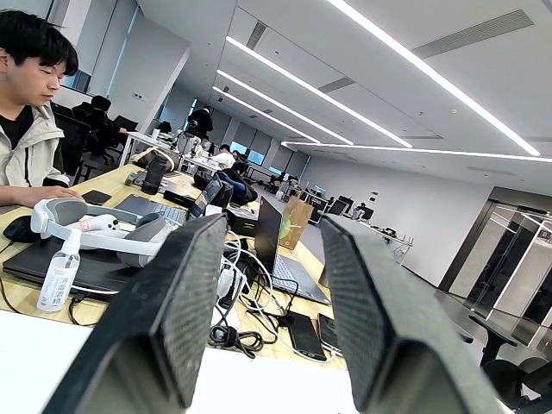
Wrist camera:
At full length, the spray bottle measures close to 5.7 inches.
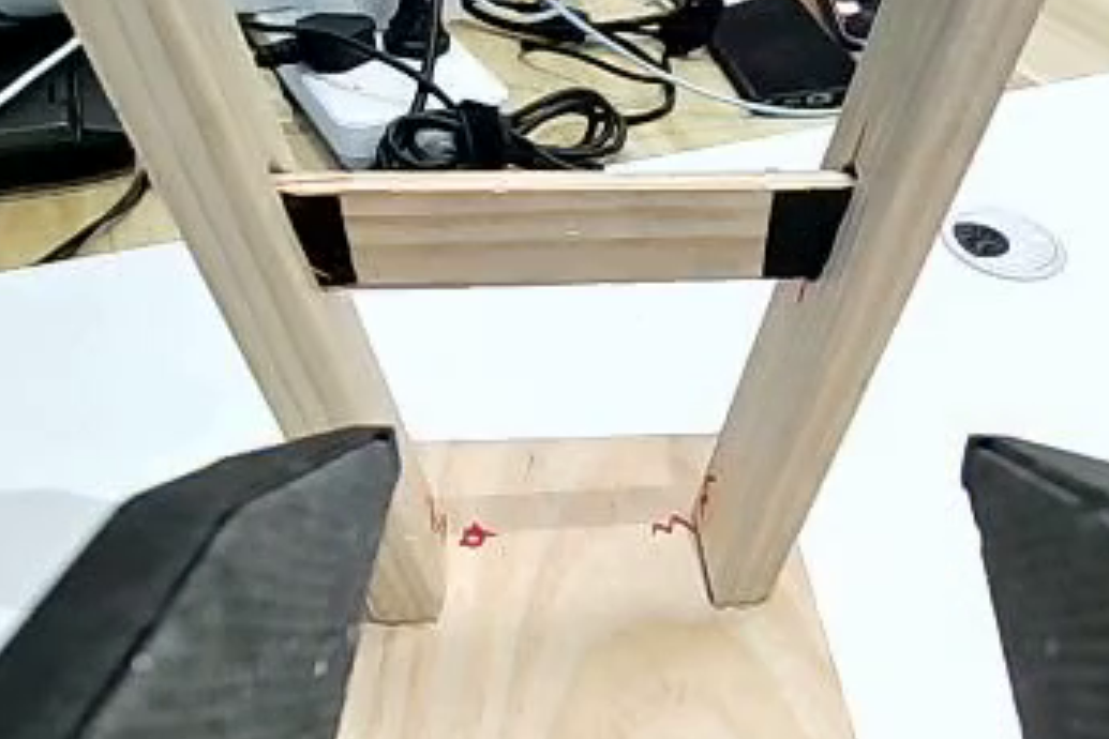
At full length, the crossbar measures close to 4.6 inches.
